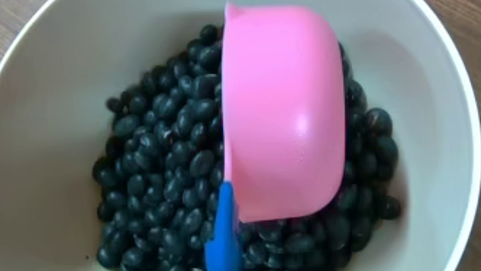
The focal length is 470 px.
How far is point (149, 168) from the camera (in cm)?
19.9
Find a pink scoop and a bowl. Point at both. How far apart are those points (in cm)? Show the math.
Pink scoop: pixel (283, 64), depth ≈ 14.5 cm
Bowl: pixel (122, 18), depth ≈ 19.3 cm
Difference in the image plane ≈ 6.9 cm
Depth difference = 19.3 - 14.5 = 4.8 cm
Total distance = √(difference in the image plane² + depth difference²) = √(6.9² + 4.8²) = 8.4 cm
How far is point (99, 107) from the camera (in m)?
0.213
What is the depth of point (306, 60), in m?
0.146
